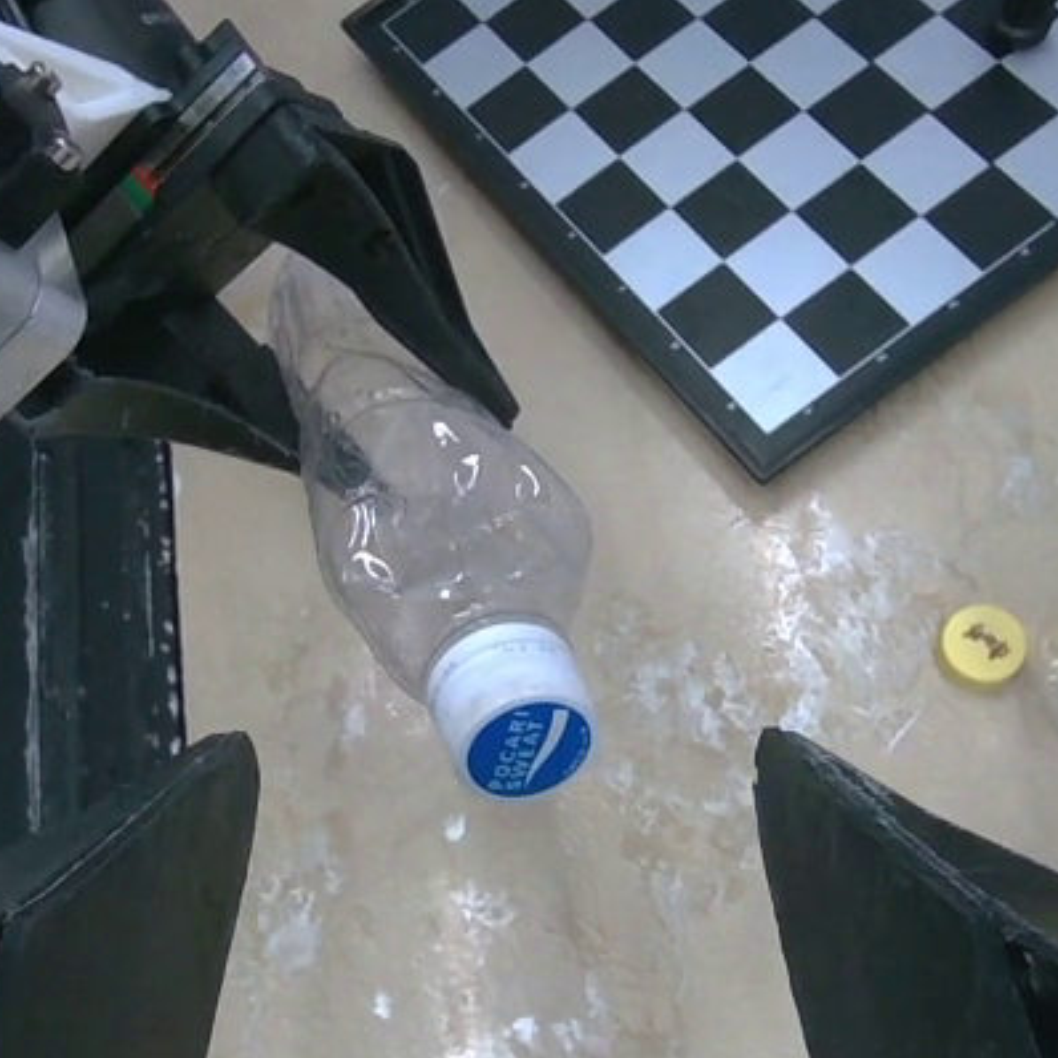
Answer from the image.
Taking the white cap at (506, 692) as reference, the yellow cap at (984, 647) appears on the right side in the photo.
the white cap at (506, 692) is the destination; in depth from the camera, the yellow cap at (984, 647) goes closer
